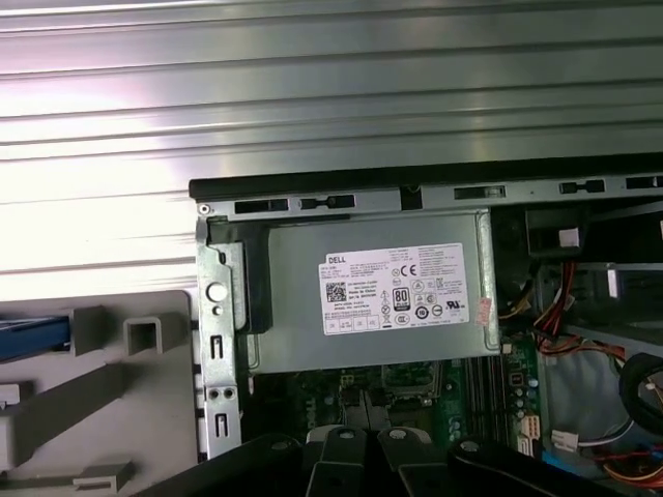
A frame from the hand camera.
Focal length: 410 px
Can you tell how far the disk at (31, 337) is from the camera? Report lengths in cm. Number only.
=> 28.5
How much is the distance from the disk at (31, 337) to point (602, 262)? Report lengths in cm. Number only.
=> 41.0
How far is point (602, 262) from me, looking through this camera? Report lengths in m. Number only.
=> 0.293
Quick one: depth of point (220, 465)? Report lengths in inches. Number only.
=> 3.8
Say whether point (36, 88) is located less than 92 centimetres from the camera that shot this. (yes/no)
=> Yes.
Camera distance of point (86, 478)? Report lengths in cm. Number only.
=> 33.5
